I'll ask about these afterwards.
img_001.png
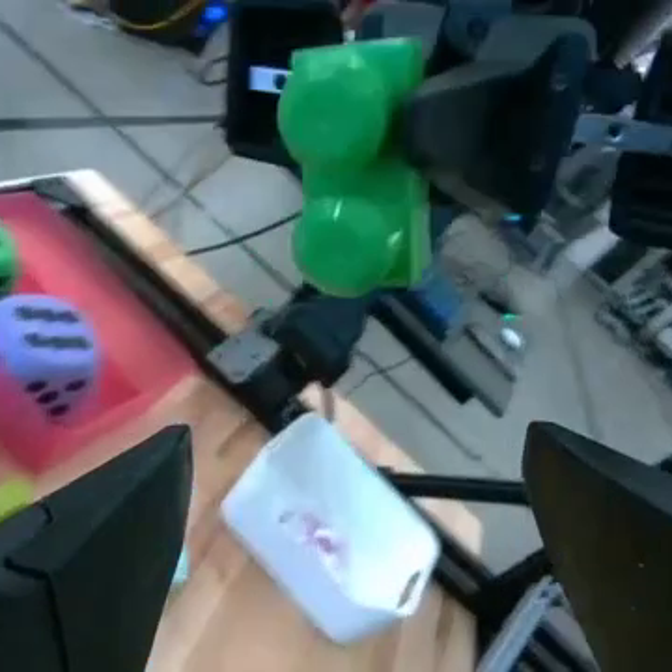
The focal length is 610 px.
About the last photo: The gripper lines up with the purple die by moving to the left.
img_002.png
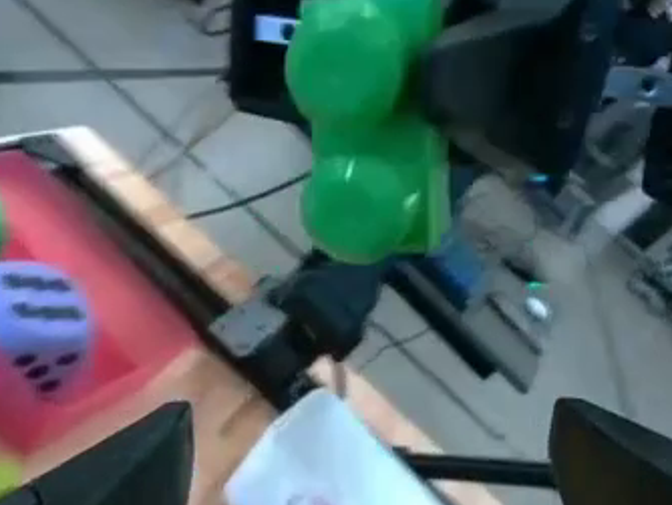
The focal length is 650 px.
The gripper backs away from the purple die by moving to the right.
